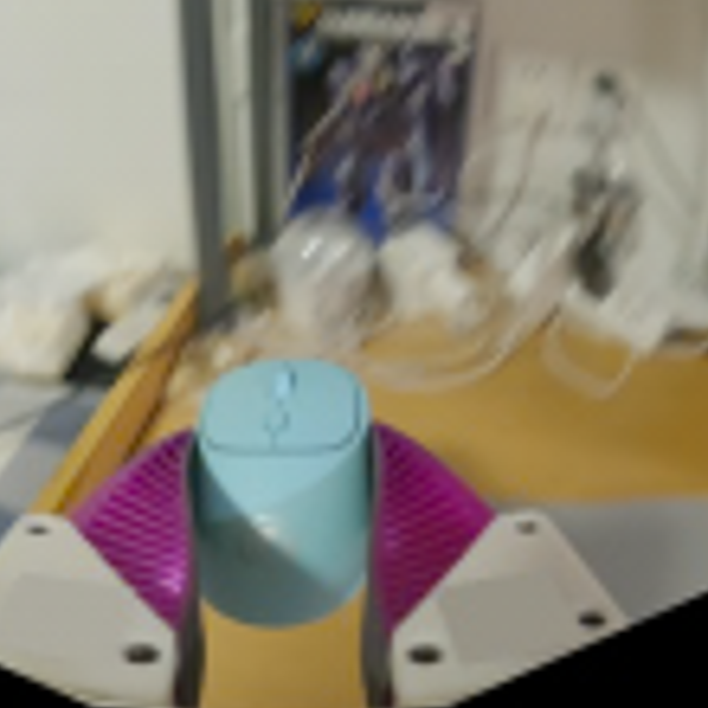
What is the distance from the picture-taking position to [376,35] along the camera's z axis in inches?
18.69

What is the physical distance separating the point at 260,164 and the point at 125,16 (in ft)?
0.884

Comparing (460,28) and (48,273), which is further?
(48,273)

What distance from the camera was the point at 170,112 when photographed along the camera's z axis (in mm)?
644

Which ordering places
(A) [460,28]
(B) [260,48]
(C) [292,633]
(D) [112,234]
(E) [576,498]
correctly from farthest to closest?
(D) [112,234] > (B) [260,48] > (A) [460,28] > (E) [576,498] > (C) [292,633]

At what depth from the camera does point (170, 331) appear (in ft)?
1.594

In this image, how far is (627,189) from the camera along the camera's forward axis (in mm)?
556

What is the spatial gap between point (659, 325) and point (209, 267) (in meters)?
0.453

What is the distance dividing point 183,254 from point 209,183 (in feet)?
1.162

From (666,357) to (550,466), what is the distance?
21.9 cm

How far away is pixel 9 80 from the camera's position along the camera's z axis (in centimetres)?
63.1

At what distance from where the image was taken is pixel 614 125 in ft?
1.849

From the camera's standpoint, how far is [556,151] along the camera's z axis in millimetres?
597

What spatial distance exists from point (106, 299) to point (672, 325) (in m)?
0.680

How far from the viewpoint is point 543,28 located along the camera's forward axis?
512 millimetres

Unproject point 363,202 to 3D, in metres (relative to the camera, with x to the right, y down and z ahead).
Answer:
(0.012, -0.160, 0.588)

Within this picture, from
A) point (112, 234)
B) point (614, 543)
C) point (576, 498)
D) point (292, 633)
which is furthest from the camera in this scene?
point (112, 234)

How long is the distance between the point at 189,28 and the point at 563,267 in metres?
0.417

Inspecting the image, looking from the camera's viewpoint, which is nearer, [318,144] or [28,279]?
[318,144]

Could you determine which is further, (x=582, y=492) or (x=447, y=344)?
(x=447, y=344)

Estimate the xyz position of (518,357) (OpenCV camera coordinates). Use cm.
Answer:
(16.1, 0.9, 54.1)

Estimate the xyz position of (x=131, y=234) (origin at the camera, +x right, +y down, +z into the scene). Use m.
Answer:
(-0.325, -0.167, 0.768)

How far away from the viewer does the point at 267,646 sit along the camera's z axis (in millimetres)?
316
